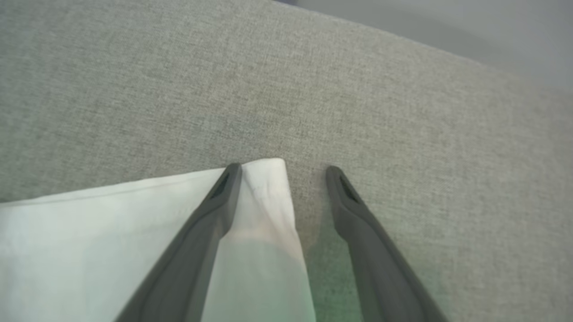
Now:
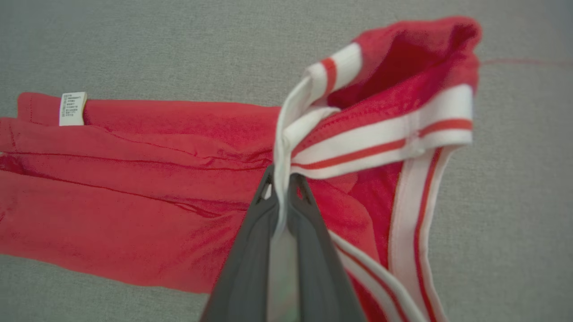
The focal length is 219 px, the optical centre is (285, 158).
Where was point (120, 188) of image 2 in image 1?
out of view
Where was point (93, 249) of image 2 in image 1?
out of view
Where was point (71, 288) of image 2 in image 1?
out of view
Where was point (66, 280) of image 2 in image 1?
out of view
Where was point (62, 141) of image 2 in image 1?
out of view
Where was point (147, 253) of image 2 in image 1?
out of view
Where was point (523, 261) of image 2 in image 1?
out of view
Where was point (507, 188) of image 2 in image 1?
out of view
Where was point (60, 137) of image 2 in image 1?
out of view
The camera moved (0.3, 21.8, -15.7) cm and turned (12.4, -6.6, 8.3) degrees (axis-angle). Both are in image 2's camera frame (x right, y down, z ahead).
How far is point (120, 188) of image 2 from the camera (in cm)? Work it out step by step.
In image 1: out of view, so can't triangulate
Estimated depth: about 17.8 cm
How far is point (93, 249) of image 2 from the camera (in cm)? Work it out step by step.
In image 1: out of view, so can't triangulate
Estimated depth: about 16.7 cm
